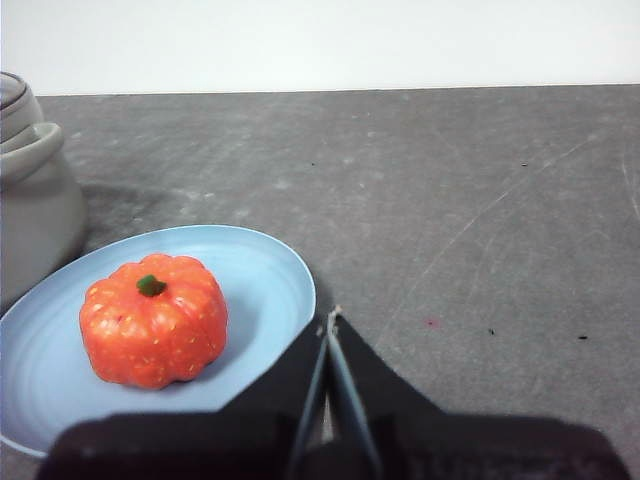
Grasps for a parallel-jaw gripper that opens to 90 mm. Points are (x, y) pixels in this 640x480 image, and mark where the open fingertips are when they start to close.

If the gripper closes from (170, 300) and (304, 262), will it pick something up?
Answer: No

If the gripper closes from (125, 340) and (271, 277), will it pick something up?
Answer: No

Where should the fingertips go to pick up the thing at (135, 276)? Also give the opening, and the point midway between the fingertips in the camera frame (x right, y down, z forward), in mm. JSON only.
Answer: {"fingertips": [[72, 351], [229, 288]], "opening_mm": 90, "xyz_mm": [-100, 46, 262]}

